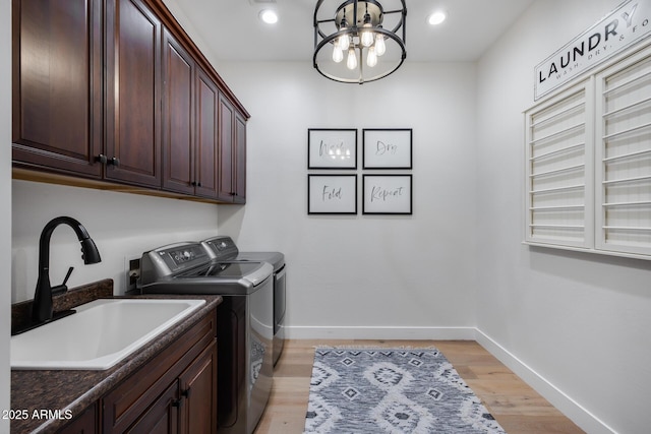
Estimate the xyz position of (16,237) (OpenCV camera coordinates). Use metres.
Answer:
(-1.18, 0.08, 1.14)

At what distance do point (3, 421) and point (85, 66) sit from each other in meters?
1.07

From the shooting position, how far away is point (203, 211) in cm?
271

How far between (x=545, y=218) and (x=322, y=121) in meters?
2.05

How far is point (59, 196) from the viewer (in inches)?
51.8

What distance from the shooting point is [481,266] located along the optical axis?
2.88 meters

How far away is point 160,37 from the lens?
4.85 feet

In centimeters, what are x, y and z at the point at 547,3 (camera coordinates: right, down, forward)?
(151, -145, 202)

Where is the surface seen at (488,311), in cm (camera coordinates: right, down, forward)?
(152, 88, 276)

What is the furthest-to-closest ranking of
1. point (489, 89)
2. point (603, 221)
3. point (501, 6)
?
point (489, 89) → point (501, 6) → point (603, 221)

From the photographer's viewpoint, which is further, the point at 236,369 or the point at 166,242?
the point at 166,242

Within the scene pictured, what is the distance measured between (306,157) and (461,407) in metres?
2.37

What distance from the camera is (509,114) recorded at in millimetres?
2439

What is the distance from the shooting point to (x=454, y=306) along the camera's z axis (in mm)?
2988

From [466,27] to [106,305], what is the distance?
313cm

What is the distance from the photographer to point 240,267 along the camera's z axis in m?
2.00

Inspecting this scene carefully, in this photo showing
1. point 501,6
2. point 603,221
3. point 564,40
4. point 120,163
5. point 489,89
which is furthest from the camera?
point 489,89

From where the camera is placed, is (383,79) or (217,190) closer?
(217,190)

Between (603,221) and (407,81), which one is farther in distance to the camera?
(407,81)

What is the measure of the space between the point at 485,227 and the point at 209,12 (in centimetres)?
298

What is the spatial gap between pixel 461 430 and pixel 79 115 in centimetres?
238

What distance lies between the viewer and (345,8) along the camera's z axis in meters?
1.74

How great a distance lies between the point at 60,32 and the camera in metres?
0.94
